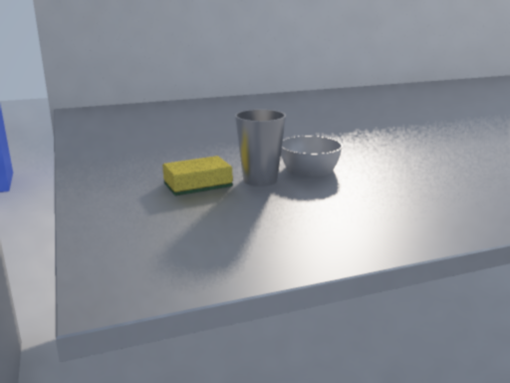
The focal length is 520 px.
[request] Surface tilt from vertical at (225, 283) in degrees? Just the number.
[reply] 90
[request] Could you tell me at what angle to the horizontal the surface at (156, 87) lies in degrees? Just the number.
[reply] 90
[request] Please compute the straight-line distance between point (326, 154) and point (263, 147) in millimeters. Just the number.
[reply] 114
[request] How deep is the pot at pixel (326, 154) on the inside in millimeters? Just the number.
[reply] 41
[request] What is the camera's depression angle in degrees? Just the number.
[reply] 22
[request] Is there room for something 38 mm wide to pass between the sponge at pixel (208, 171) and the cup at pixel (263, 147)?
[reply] No
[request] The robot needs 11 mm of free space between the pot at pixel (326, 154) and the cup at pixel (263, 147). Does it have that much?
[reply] Yes
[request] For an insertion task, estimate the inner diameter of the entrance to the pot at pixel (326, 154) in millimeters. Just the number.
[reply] 105
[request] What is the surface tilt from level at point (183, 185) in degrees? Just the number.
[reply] 89
